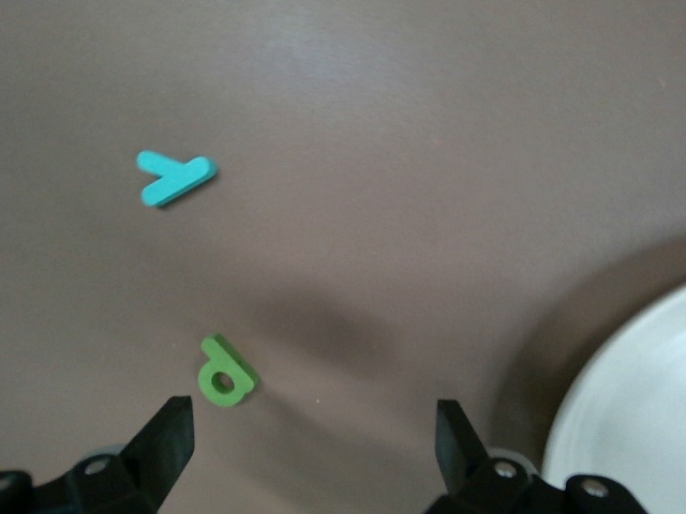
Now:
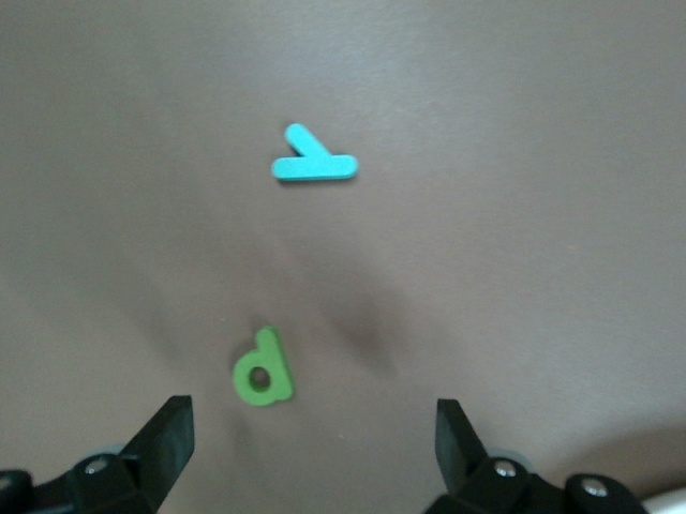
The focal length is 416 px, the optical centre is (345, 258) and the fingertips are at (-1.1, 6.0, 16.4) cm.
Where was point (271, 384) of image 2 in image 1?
[233, 383]
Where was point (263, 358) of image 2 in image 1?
[217, 363]
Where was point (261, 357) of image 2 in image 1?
[215, 363]
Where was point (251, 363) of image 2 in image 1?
[208, 372]
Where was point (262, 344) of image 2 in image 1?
[210, 352]
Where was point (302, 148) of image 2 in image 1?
[157, 170]
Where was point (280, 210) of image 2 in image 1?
[171, 232]
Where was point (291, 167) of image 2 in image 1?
[157, 191]
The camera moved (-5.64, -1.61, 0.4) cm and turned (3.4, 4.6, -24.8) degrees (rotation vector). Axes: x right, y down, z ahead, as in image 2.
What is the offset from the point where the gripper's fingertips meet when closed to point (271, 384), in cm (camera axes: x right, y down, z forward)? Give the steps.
Same point in image 1: (233, 383)
Lens distortion: small
Without the rotation = (233, 383) rotated by (-3.4, -4.6, 24.8) degrees = (145, 345)
Disparity in x = 145 - 271 = -126 px
Pixels from centre = 145 - 345 = -200 px
Depth = (focal length * move right - pixels from centre * move ahead) / disparity = (416 * (-5.64) - (-200) * 0.4) / (-126) = (-2346.24 - (-80)) / (-126) = -2266.24 / (-126) = 18.0 cm
Right of the camera = (x - centre x) * depth / focal length = (271 - 345) * 18.0 / 416 = -3.2 cm
Down from the camera = (y - centre y) * depth / focal length = (384 - 258) * 18.0 / 416 = 5.5 cm
Offset = (right, down, depth) - fingertips = (-3.2, 5.5, 18.0) - (-1.1, 6.0, 16.4) = (-2.1, -0.5, 1.6) cm
Between the fingers? no
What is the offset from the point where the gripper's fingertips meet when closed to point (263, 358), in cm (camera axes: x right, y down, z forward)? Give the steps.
Same point in image 1: (217, 363)
Lens distortion: small
Without the rotation = (217, 363) rotated by (-3.4, -4.6, 24.8) degrees = (139, 319)
Disparity in x = 139 - 263 = -124 px
Pixels from centre = 139 - 345 = -206 px
Depth = (focal length * move right - pixels from centre * move ahead) / disparity = (416 * (-5.64) - (-206) * 0.4) / (-124) = (-2346.24 - (-82.4)) / (-124) = -2263.84 / (-124) = 18.3 cm
Right of the camera = (x - centre x) * depth / focal length = (263 - 345) * 18.3 / 416 = -3.6 cm
Down from the camera = (y - centre y) * depth / focal length = (358 - 258) * 18.3 / 416 = 4.4 cm
Offset = (right, down, depth) - fingertips = (-3.6, 4.4, 18.3) - (-1.1, 6.0, 16.4) = (-2.5, -1.6, 1.9) cm
Between the fingers? no
